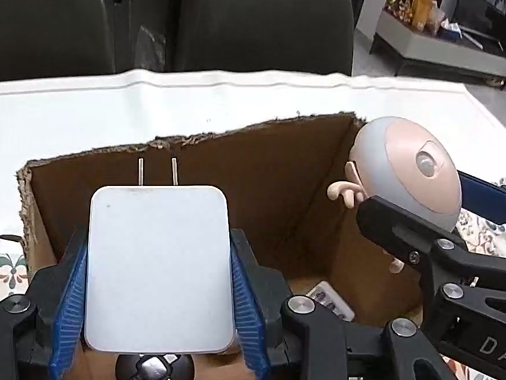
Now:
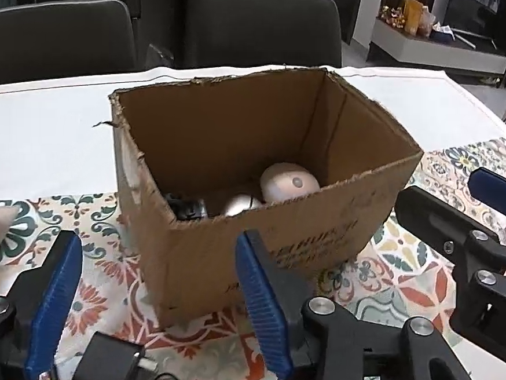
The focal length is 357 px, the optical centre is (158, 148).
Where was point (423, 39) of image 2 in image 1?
[430, 36]
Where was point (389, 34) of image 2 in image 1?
[396, 27]
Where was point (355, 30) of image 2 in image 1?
[360, 20]
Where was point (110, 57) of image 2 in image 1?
[80, 54]
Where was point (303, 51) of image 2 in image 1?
[310, 52]
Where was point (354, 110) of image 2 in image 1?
hidden
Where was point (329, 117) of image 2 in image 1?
hidden
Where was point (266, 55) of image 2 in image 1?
[267, 54]
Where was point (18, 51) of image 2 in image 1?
out of view
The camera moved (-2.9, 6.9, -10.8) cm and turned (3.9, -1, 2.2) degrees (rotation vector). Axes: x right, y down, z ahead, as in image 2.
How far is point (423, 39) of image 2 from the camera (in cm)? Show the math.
In image 1: (430, 36)
Lens distortion: too large to triangulate
Depth by eye: about 204.4 cm
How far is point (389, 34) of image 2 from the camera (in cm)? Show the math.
In image 1: (396, 27)
Lens distortion: too large to triangulate
Depth by eye: about 218.5 cm
